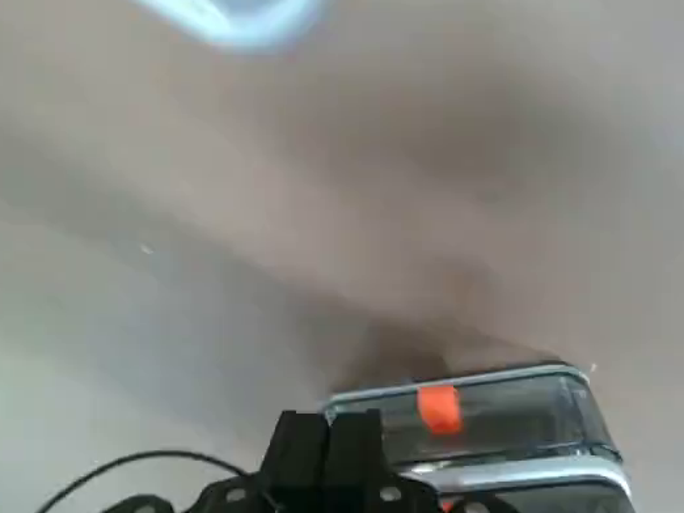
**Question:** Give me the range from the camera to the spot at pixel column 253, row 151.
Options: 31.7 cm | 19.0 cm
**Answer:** 19.0 cm

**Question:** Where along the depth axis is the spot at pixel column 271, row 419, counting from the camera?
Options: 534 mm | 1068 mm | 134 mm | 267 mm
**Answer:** 267 mm

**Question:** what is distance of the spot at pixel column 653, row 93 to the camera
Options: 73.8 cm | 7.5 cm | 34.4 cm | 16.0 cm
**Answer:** 16.0 cm

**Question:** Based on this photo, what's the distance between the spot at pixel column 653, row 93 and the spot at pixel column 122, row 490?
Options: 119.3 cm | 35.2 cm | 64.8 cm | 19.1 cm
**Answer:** 35.2 cm

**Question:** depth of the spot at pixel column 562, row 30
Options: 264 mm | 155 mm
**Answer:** 155 mm

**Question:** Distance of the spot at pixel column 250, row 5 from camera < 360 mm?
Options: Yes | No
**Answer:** Yes

